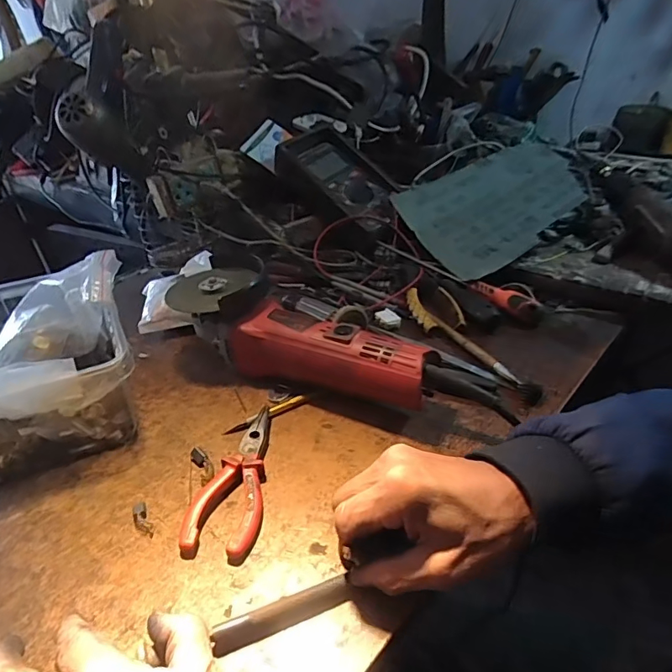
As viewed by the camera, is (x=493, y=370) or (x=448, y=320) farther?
(x=448, y=320)

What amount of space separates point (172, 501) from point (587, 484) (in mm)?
289

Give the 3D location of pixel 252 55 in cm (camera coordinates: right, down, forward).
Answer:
(-15.9, -51.9, 94.7)

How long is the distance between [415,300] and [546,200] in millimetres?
225

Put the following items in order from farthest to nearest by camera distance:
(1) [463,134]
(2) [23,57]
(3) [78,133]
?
1. (2) [23,57]
2. (1) [463,134]
3. (3) [78,133]

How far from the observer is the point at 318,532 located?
0.34 metres

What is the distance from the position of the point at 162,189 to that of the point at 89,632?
0.54 meters

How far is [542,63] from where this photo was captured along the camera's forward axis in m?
1.00

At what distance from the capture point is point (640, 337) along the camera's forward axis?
0.56 metres

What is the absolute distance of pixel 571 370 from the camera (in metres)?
0.50

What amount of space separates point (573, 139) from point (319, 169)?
56.8 centimetres

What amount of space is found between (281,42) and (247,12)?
179mm

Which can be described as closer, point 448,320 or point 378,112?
point 448,320

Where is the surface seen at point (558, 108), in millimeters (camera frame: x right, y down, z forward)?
(409, -415, 958)

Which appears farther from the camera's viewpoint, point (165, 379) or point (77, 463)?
point (165, 379)

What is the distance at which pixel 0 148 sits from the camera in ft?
4.45

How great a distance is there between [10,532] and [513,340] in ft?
1.65

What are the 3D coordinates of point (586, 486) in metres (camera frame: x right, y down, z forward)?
(0.144, 0.088, 0.278)

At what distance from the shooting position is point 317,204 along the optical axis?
2.344ft

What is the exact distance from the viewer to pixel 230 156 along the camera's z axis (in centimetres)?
70.1

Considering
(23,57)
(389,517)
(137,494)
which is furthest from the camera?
(23,57)

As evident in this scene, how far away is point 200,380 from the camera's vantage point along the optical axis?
486mm

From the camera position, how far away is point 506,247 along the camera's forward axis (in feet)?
2.00
